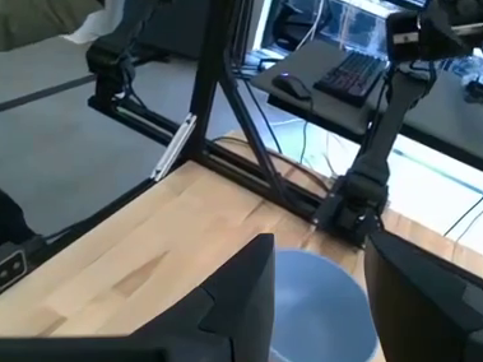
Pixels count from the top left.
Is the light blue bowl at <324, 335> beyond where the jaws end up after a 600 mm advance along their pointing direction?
No
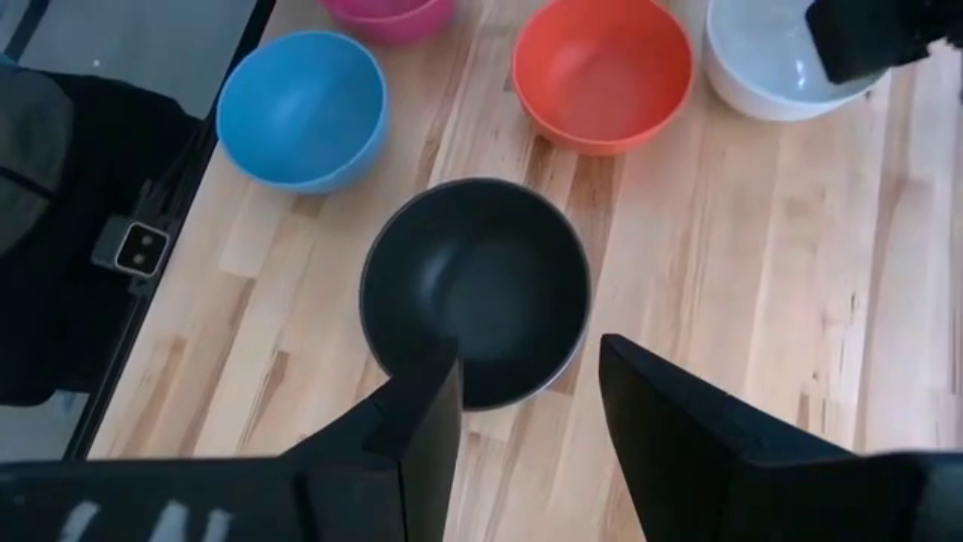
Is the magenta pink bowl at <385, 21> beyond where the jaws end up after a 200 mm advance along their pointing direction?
Yes
